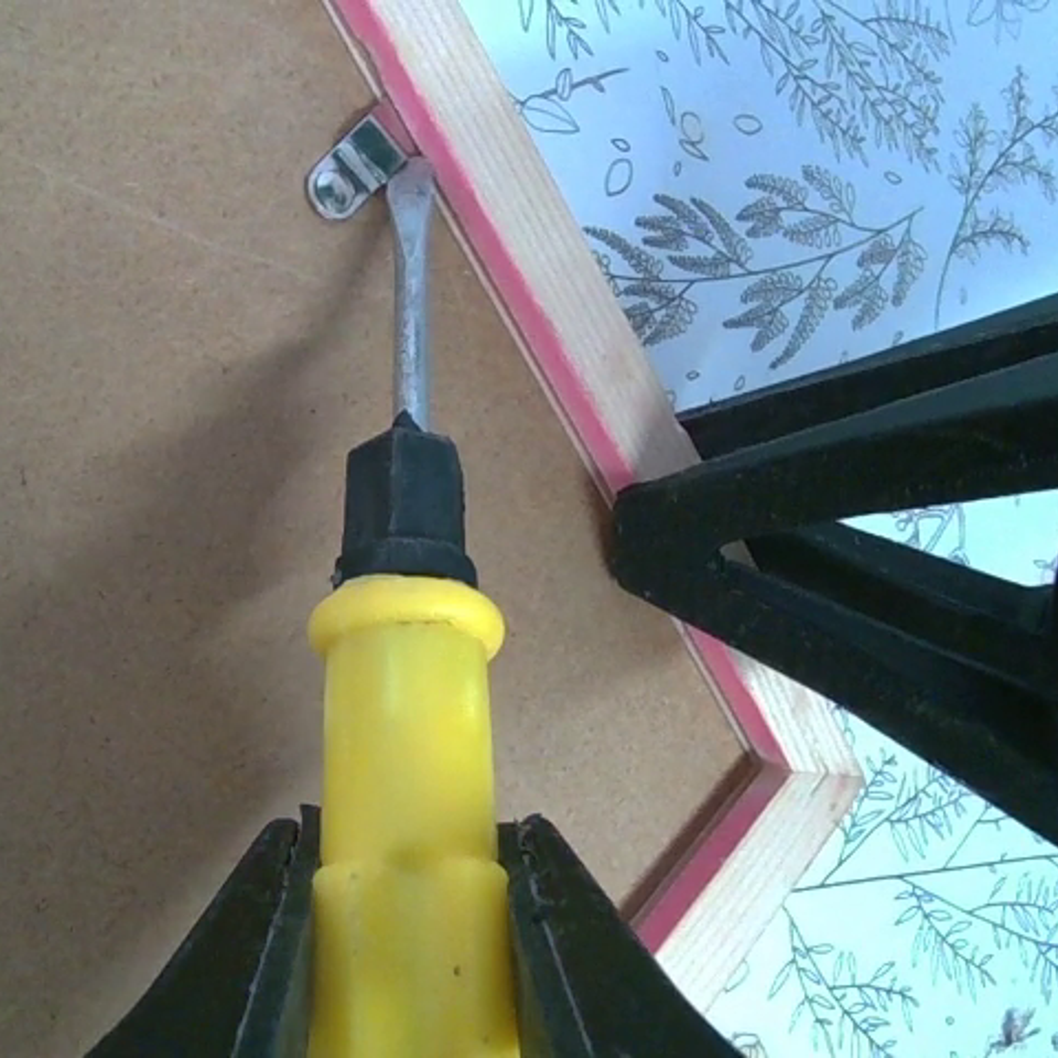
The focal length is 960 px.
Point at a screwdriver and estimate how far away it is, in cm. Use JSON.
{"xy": [415, 964], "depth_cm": 7.2}
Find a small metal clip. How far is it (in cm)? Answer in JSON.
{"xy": [355, 166], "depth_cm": 12.6}
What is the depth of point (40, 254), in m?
0.11
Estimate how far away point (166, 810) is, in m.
0.11
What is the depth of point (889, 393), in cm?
13.0
